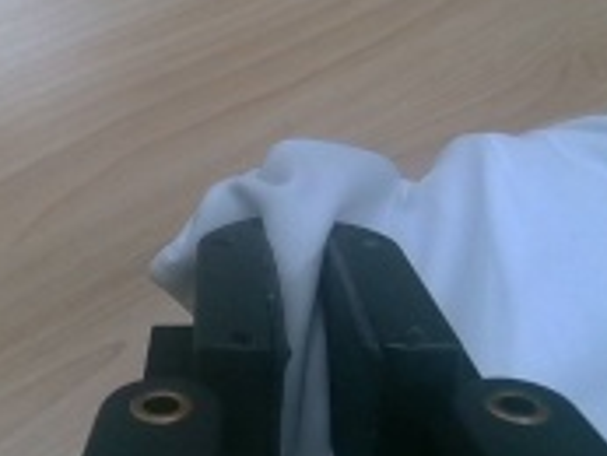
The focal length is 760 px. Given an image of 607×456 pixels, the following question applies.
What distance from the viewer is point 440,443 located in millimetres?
75

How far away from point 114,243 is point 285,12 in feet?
0.386

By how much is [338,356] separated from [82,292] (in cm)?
14.3

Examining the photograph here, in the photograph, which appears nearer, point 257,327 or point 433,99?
point 257,327

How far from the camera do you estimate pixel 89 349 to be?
0.209m

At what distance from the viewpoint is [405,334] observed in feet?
0.266

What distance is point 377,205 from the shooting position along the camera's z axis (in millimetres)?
139

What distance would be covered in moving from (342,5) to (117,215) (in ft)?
0.412

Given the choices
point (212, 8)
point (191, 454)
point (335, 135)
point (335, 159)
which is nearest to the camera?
point (191, 454)

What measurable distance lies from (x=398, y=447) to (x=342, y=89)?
20.5 cm

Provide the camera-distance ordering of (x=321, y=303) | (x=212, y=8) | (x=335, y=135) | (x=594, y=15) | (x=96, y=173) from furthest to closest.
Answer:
1. (x=594, y=15)
2. (x=212, y=8)
3. (x=335, y=135)
4. (x=96, y=173)
5. (x=321, y=303)

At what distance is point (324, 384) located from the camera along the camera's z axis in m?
0.098

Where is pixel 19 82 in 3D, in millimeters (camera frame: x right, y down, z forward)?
(-98, -50, 256)

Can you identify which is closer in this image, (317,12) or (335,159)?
(335,159)

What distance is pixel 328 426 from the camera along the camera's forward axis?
0.320ft

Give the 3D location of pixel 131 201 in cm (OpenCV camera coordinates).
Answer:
(-5.4, -0.8, 23.7)

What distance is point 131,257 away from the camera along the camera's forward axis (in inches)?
8.91

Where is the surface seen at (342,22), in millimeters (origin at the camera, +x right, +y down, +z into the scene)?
(14, -77, 291)

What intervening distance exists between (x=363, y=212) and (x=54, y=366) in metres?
0.114

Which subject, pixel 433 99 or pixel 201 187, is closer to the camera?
pixel 201 187

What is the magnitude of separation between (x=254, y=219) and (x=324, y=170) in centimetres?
1.9

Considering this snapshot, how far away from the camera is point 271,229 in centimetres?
11.2

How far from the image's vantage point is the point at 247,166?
24.9 centimetres
